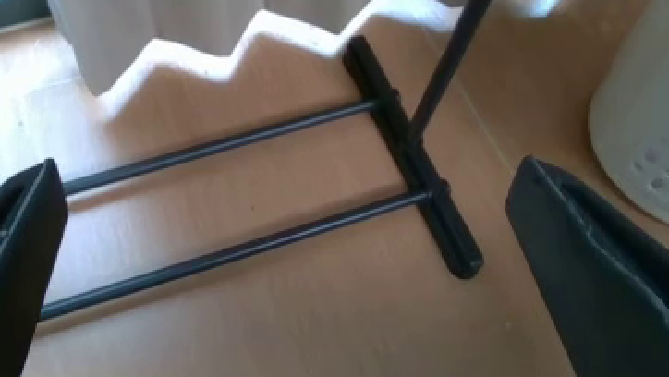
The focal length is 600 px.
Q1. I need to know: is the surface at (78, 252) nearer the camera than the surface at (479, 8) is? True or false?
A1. false

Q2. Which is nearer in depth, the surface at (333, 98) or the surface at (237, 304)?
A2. the surface at (237, 304)

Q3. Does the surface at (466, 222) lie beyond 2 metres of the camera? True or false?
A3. false

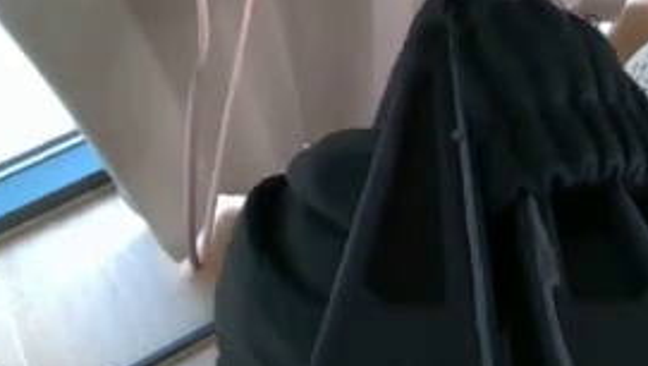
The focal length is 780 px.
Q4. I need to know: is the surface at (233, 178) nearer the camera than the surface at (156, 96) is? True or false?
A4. false

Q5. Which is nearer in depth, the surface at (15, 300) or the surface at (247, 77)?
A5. the surface at (247, 77)

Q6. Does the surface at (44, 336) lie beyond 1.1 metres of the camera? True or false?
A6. true

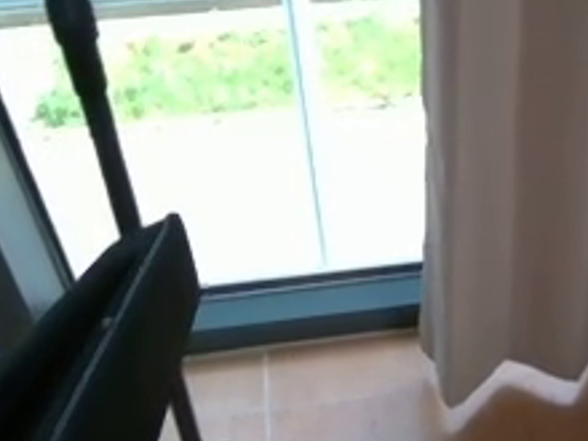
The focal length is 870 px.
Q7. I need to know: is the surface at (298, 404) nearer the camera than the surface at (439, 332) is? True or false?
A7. false

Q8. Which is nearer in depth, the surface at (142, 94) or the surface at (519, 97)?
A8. the surface at (519, 97)

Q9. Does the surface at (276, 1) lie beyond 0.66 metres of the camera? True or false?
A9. true

